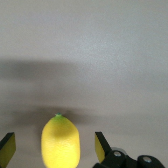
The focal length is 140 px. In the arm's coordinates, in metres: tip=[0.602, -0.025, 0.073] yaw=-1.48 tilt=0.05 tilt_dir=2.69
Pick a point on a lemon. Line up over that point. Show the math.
Lemon: at (60, 141)
Spot straight below the gripper: (57, 118)
Error right in the picture ~ 0.005 m
Error up in the picture ~ -0.022 m
Picture right, in the arm's axes = (cos(yaw), sin(yaw)) = (cos(-1.48), sin(-1.48)) = (0.091, -0.996)
Picture up, in the arm's axes = (-sin(yaw), cos(yaw)) = (0.996, 0.091)
Move = error right * picture right + error up * picture up = 0.005 * (0.091, -0.996) + (-0.022) * (0.996, 0.091) = (-0.021, -0.007) m
Target = tip + move = (0.602, -0.025) + (-0.021, -0.007) = (0.581, -0.032) m
Distance to move = sqrt((-0.021)**2 + (-0.007)**2) = 0.022 m
Lined up to begin with (within 0.02 m)? 0.022 >= 0.02, so no
